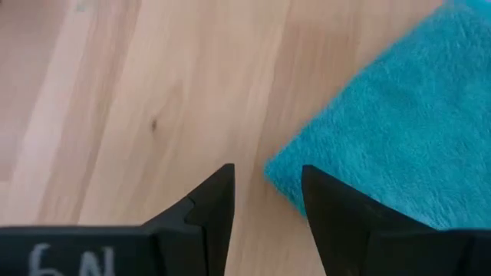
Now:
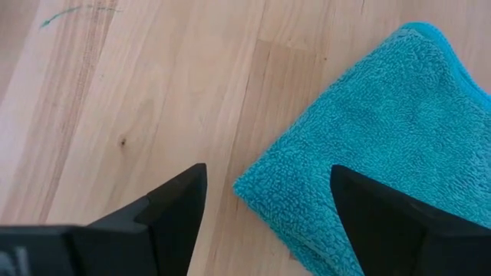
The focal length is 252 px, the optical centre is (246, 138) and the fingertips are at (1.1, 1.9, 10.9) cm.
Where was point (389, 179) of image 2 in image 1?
[428, 166]
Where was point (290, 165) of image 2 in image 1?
[323, 149]
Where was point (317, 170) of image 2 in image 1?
[352, 154]
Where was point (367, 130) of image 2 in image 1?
[406, 114]
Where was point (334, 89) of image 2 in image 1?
[371, 70]
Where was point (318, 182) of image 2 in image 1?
[353, 166]
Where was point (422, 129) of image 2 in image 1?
[466, 113]
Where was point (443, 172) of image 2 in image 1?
[489, 160]
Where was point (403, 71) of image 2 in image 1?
[448, 50]
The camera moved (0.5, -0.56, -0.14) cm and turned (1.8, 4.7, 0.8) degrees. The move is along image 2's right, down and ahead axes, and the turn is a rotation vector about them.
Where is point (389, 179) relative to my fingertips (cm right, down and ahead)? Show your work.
Match in image 1: (428, 166)
Lens distortion: small
Without the rotation = (428, 166) rotated by (-1.8, -4.7, -0.8) degrees = (399, 170)
Disparity in x = 399 - 389 = 10 px
Pixels from centre = 399 - 246 = 153 px
Depth = (focal length * move right - pixels from centre * move ahead) / disparity = (252 * 0.5 - 153 * (-0.14)) / 10 = (126 - (-21.42)) / 10 = 147.42 / 10 = 14.7 cm
Right of the camera = (x - centre x) * depth / focal length = (389 - 246) * 14.7 / 252 = 8.3 cm
Down from the camera = (y - centre y) * depth / focal length = (179 - 138) * 14.7 / 252 = 2.4 cm
Offset = (right, down, depth) - fingertips = (8.3, 2.4, 14.7) - (1.1, 1.9, 10.9) = (7.2, 0.5, 3.8) cm
Is that point where the fingertips would close? no
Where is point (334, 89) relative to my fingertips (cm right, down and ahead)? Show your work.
Match in image 1: (371, 70)
Lens distortion: small
Without the rotation = (371, 70) rotated by (-1.8, -4.7, -0.8) degrees = (344, 79)
Disparity in x = 344 - 334 = 10 px
Pixels from centre = 344 - 246 = 98 px
Depth = (focal length * move right - pixels from centre * move ahead) / disparity = (252 * 0.5 - 98 * (-0.14)) / 10 = (126 - (-13.72)) / 10 = 139.72 / 10 = 14.0 cm
Right of the camera = (x - centre x) * depth / focal length = (334 - 246) * 14.0 / 252 = 4.9 cm
Down from the camera = (y - centre y) * depth / focal length = (89 - 138) * 14.0 / 252 = -2.7 cm
Offset = (right, down, depth) - fingertips = (4.9, -2.7, 14.0) - (1.1, 1.9, 10.9) = (3.8, -4.6, 3.1) cm
Is that point where the fingertips would close? no
